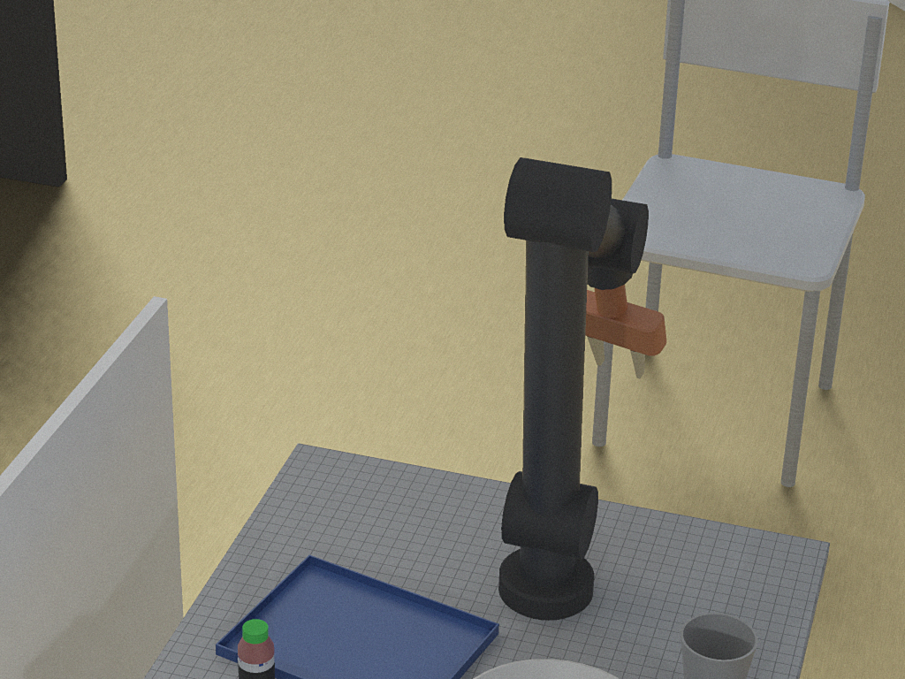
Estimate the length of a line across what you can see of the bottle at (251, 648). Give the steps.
Physical span ≈ 4.1 cm
Opposite edges: (238, 648), (273, 648)
Span in the image = 273 - 238 = 35 px
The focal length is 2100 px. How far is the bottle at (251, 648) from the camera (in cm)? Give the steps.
Distance = focal length · physical span / span in the image = 2100 · 4.1 / 35 = 246.0 cm
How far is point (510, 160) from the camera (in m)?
5.26
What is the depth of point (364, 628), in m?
2.61
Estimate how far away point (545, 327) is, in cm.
241.1
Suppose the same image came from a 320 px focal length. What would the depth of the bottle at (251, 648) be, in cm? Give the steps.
Distance = focal length · physical span / span in the image = 320 · 4.1 / 35 = 37.5 cm
